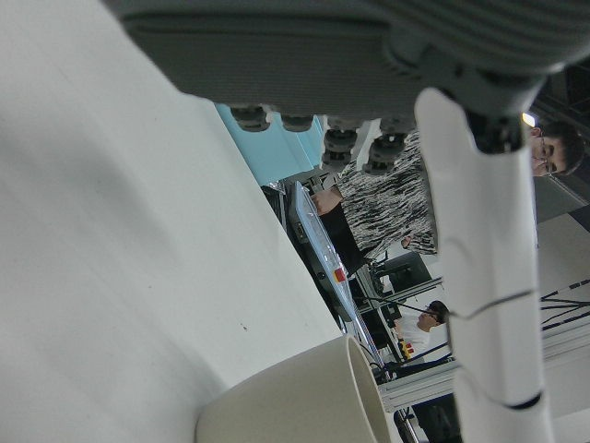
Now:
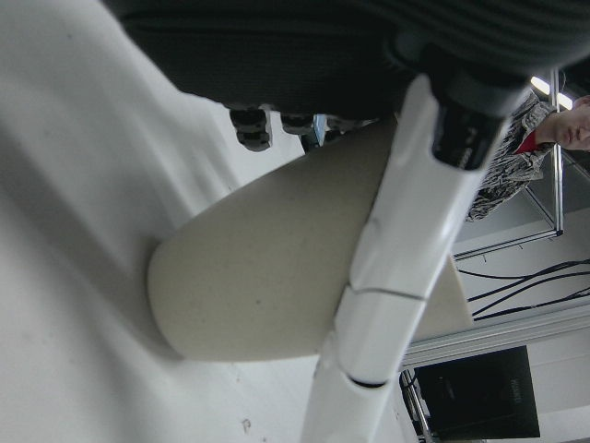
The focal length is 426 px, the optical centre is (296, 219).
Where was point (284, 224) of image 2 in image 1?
[290, 412]
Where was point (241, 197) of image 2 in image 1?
[265, 391]
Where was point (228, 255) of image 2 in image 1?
[261, 426]
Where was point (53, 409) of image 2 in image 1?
out of view
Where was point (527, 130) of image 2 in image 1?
hidden
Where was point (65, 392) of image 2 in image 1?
out of view
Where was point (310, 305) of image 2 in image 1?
out of view
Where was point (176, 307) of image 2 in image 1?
out of view
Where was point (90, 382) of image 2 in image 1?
out of view
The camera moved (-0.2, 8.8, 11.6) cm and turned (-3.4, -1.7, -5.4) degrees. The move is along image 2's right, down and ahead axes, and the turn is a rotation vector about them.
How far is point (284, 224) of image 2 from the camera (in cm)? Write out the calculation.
Match in image 1: (290, 412)
Lens distortion: small
With the camera's turn undone = (290, 412) rotated by (3.4, 1.7, 5.4) degrees = (286, 381)
Parallax in y = 381 - 224 = 157 px
Pixels from centre = 381 - 219 = 162 px
Depth = (focal length * move down - pixels from centre * move ahead) / parallax = (426 * 8.8 - 162 * 11.6) / 157 = (3748.8 - 1879.2) / 157 = 1869.6 / 157 = 11.9 cm
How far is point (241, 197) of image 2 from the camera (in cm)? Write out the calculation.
Match in image 1: (265, 391)
Lens distortion: small
With the camera's turn undone = (265, 391) rotated by (3.4, 1.7, 5.4) degrees = (264, 359)
Parallax in y = 359 - 197 = 162 px
Pixels from centre = 359 - 219 = 140 px
Depth = (focal length * move down - pixels from centre * move ahead) / parallax = (426 * 8.8 - 140 * 11.6) / 162 = (3748.8 - 1624) / 162 = 2124.8 / 162 = 13.1 cm
